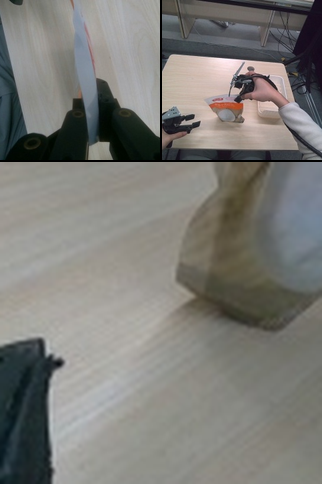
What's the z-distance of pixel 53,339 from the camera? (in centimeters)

around 21.0 cm

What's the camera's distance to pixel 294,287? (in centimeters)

around 21.9 cm

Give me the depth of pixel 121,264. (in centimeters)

around 24.2 cm

